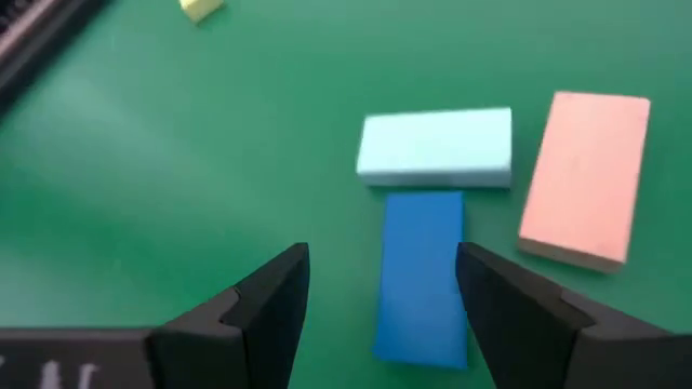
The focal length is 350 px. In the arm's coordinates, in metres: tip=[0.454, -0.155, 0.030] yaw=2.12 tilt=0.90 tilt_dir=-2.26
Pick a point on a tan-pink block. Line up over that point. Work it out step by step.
Tan-pink block: at (575, 228)
Spot straight below the gripper: (398, 271)
Error right in the picture ≈ 0.058 m
Error up in the picture ≈ 0.009 m
Picture right, in the arm's axes = (cos(yaw), sin(yaw)) = (cos(2.12), sin(2.12)) = (-0.522, 0.853)
Picture up, in the arm's axes = (-sin(yaw), cos(yaw)) = (-0.853, -0.522)
Move = error right × picture right + error up × picture up = 0.058 × (-0.522, 0.853) + 0.009 × (-0.853, -0.522) = (-0.038, 0.045) m
Goal = tip + move = (0.454, -0.155) + (-0.038, 0.045) = (0.416, -0.110) m
Distance to move = √((-0.038)² + 0.045²) = 0.059 m
Lined up before the move (within 0.02 m)? 0.059 ≥ 0.02, so no
